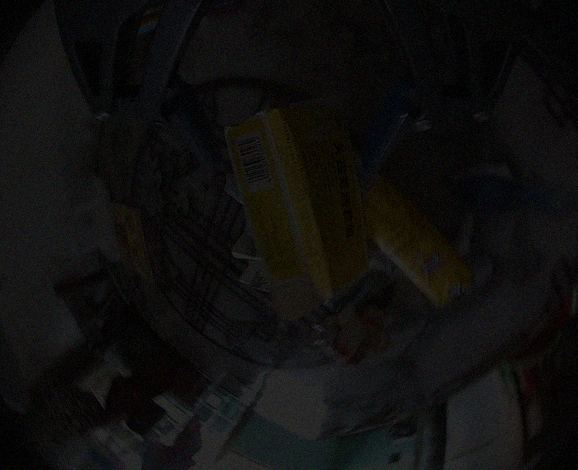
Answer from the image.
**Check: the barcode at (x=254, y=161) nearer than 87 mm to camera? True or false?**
False.

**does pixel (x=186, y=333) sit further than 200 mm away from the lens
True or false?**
True.

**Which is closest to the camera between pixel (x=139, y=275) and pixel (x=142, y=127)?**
pixel (x=142, y=127)

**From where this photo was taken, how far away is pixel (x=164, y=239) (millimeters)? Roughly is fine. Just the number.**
327

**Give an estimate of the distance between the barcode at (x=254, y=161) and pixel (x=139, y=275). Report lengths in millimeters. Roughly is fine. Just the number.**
464

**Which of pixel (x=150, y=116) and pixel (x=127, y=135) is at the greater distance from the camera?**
pixel (x=127, y=135)

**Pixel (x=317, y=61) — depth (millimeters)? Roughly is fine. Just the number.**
163

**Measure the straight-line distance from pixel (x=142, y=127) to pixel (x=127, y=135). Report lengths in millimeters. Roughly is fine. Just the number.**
58

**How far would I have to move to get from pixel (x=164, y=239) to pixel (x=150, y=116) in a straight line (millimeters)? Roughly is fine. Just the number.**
312

